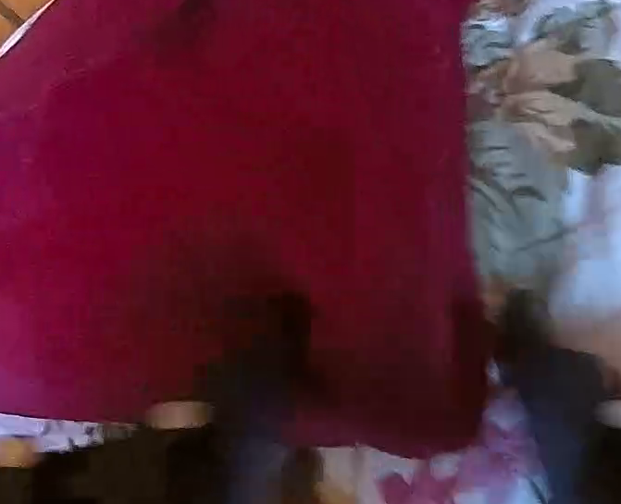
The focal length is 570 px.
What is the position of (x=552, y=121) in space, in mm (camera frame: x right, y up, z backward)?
(60, 32, -130)

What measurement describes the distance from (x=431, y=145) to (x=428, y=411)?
0.189 feet

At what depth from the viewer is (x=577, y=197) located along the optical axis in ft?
0.39

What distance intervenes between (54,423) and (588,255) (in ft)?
0.66

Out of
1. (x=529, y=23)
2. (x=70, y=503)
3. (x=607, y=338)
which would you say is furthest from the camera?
(x=529, y=23)

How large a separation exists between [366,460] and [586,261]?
0.222 ft

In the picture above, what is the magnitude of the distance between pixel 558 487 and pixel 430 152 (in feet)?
0.25

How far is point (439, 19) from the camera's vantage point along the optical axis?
0.435ft

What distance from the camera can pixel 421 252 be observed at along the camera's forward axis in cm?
11.5

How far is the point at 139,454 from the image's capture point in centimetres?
7.7

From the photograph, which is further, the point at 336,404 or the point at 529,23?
the point at 529,23

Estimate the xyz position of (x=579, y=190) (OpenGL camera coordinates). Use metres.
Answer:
(0.061, 0.013, -0.120)

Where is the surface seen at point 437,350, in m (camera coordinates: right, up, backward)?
(0.024, -0.020, -0.108)

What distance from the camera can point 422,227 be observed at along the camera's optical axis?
11.6 cm

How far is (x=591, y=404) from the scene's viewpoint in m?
0.08

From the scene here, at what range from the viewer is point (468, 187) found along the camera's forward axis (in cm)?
13.8

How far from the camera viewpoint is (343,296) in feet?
0.39

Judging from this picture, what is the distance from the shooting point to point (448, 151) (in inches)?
4.90

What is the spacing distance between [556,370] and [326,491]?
67 millimetres

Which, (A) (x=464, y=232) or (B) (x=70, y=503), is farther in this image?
(A) (x=464, y=232)

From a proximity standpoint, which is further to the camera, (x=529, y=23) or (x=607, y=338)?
(x=529, y=23)

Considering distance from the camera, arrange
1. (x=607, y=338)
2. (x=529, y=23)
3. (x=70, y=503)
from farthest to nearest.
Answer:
1. (x=529, y=23)
2. (x=607, y=338)
3. (x=70, y=503)

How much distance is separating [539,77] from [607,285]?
0.06 meters
